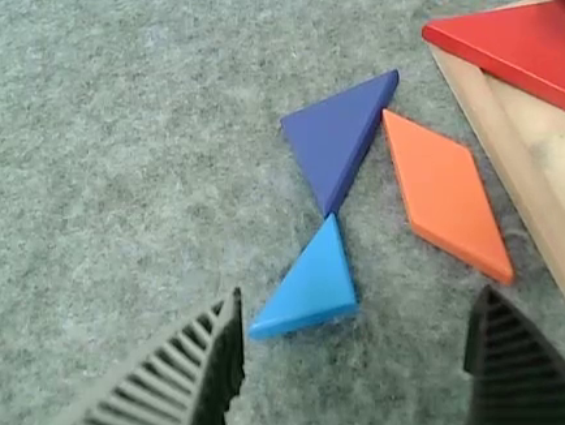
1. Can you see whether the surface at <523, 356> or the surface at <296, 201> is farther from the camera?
the surface at <296, 201>
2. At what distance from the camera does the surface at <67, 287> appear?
20.9 cm
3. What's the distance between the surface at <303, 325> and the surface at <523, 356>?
8.4 cm
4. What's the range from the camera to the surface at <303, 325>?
17.8 cm
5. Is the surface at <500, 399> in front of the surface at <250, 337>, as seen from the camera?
yes
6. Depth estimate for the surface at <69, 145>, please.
24.3 cm
